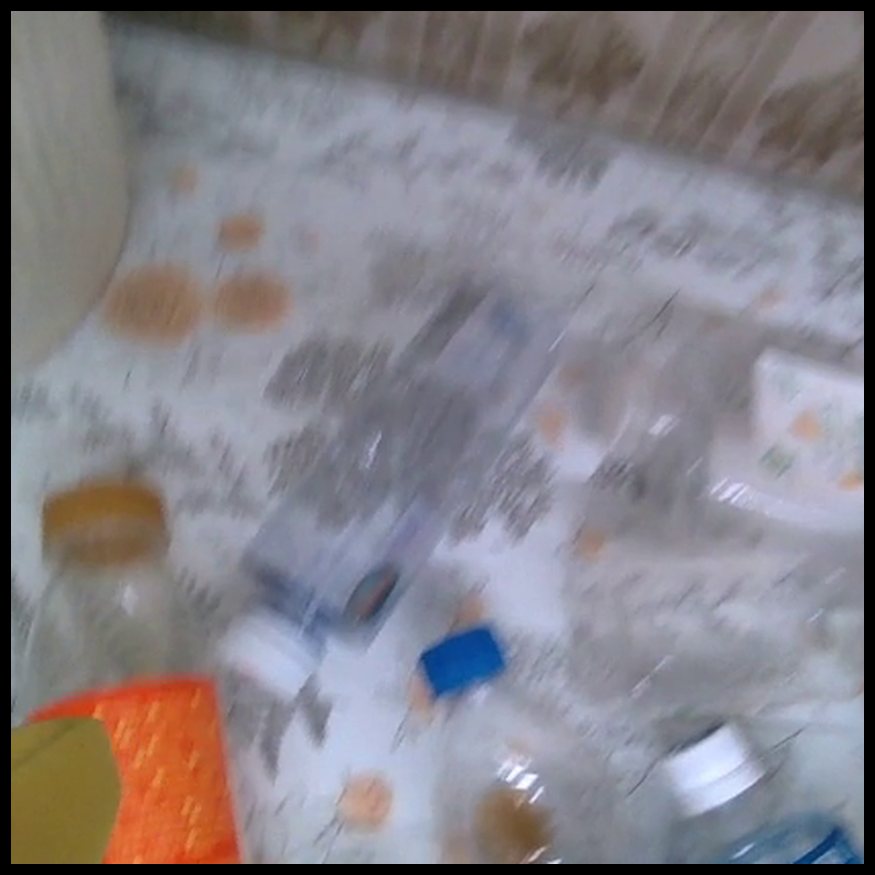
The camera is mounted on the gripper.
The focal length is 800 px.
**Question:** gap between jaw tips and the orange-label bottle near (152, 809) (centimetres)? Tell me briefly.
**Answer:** Estimated at 16.7 cm.

